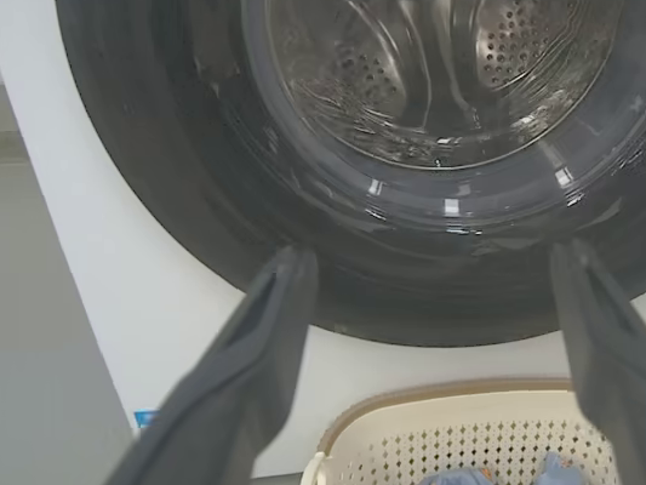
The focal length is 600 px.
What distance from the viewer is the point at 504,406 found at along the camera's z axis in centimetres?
55.3

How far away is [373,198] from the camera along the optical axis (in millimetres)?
449

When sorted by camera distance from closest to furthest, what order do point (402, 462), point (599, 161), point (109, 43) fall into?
point (109, 43)
point (599, 161)
point (402, 462)

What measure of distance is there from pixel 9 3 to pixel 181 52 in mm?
100

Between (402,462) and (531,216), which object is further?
(402,462)

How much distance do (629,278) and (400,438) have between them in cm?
25.2

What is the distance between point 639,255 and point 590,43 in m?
0.162

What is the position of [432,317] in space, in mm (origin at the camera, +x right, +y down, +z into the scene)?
(82, 57, 462)

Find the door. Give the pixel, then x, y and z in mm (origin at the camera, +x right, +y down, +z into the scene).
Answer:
(160,92), at (-95, -89, 374)

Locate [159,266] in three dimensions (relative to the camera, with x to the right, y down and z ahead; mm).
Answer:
(-115, 15, 474)

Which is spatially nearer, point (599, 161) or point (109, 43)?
point (109, 43)

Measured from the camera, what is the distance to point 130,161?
394 mm

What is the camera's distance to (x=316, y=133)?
0.426 m

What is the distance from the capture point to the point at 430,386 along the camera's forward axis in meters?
0.555

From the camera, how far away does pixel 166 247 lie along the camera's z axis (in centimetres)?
46.3

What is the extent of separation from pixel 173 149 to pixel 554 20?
0.898 ft

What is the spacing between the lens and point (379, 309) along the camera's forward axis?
460 millimetres

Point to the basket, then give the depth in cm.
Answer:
(401, 456), 57.0 cm

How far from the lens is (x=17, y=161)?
127.2cm
